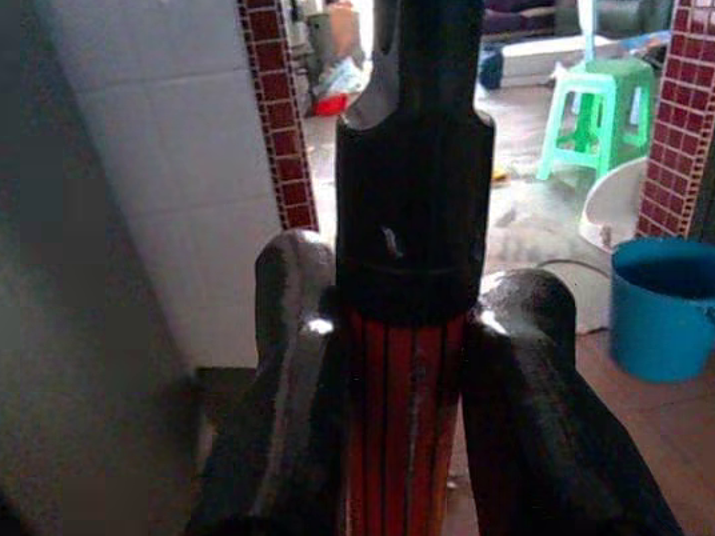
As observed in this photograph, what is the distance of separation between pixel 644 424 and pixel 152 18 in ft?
3.676

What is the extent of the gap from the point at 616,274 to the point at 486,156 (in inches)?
44.28

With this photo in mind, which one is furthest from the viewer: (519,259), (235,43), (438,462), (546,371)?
(519,259)

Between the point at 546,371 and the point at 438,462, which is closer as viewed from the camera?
the point at 546,371

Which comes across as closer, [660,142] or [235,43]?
[235,43]

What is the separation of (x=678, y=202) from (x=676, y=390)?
16.81 inches

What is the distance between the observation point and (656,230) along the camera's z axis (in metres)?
1.302

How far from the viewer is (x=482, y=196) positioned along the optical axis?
0.251ft

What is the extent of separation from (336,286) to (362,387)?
0.018 m

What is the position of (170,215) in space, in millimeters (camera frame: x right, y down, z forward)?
(-338, -95, 986)

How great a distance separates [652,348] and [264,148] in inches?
33.54

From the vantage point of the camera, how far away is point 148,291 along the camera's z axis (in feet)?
3.152

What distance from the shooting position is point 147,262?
1.020 m

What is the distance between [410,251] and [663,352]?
3.876 ft

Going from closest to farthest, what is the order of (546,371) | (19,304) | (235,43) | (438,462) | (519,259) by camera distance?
1. (546,371)
2. (438,462)
3. (19,304)
4. (235,43)
5. (519,259)

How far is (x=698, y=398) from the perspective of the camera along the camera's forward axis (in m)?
1.074

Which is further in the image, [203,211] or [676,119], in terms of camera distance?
[676,119]

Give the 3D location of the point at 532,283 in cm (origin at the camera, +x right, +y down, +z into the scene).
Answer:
(3.2, 0.3, 9.8)

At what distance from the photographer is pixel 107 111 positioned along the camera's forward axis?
893 millimetres

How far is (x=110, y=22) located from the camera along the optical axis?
0.835 metres

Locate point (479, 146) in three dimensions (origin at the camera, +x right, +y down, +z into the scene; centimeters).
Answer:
(1.6, -1.6, 7.1)

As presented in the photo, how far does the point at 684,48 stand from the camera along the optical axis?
114.3 cm

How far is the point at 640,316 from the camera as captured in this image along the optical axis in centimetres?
105.5
